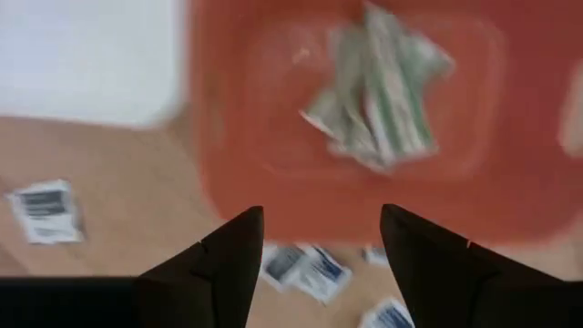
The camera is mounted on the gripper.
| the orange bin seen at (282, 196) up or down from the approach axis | Down. |
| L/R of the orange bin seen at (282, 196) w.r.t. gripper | Left. |
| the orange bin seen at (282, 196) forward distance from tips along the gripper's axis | 0.09 metres. |
